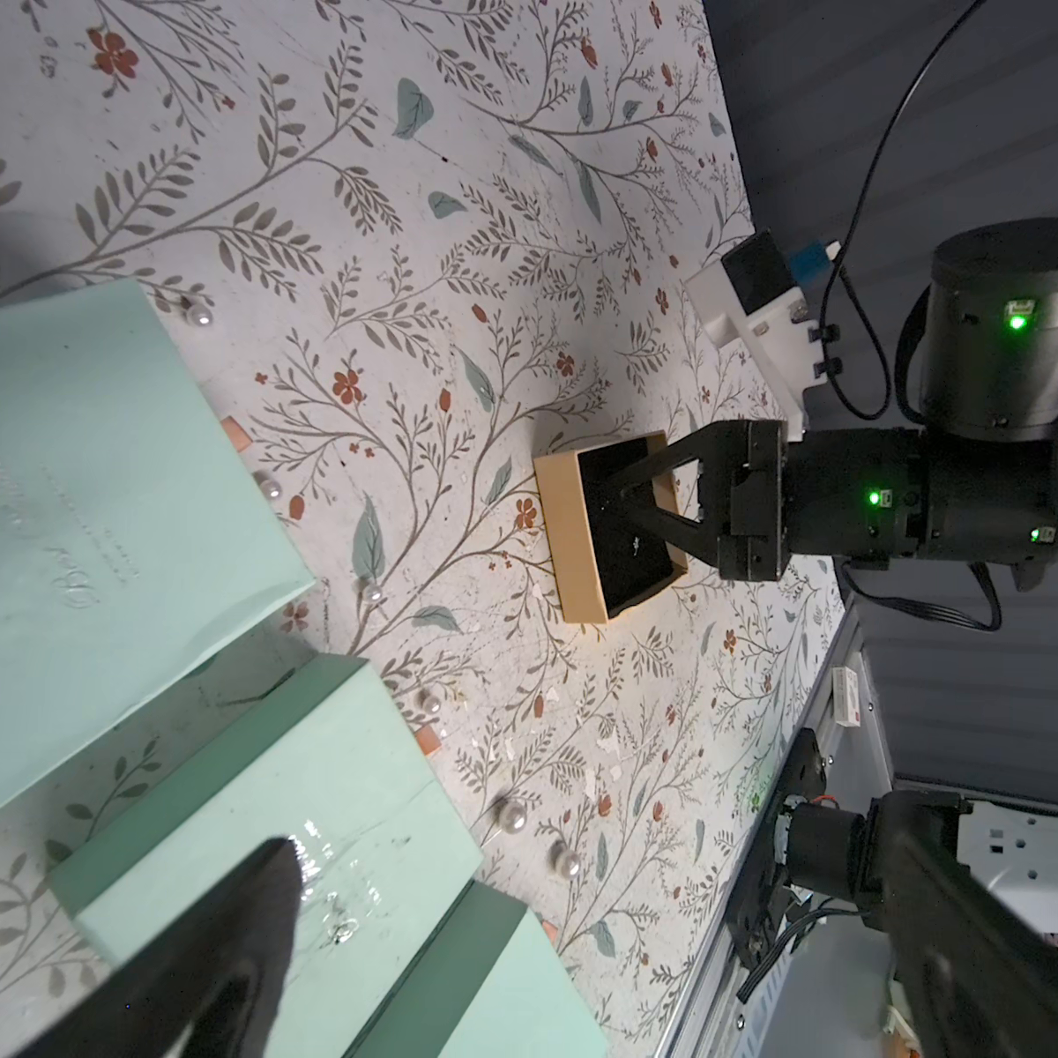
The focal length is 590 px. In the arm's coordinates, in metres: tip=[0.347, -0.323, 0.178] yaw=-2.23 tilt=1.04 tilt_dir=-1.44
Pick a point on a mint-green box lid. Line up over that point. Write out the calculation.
Mint-green box lid: at (316, 773)
Going straight down, the gripper lands at: (263, 769)
Error right in the picture ≈ 0.017 m
Error up in the picture ≈ -0.004 m
Picture right, in the arm's axes = (cos(yaw), sin(yaw)) = (cos(-2.23), sin(-2.23)) = (-0.612, -0.790)
Picture up, in the arm's axes = (-sin(yaw), cos(yaw)) = (0.790, -0.612)
Move = error right × picture right + error up × picture up = 0.017 × (-0.612, -0.790) + (-0.004) × (0.790, -0.612) = (-0.014, -0.011) m
Target = tip + move = (0.347, -0.323) + (-0.014, -0.011) = (0.333, -0.334) m
Distance to move = √((-0.014)² + (-0.011)²) = 0.018 m
Lined up before the move (within 0.02 m)? 0.018 < 0.02, so yes
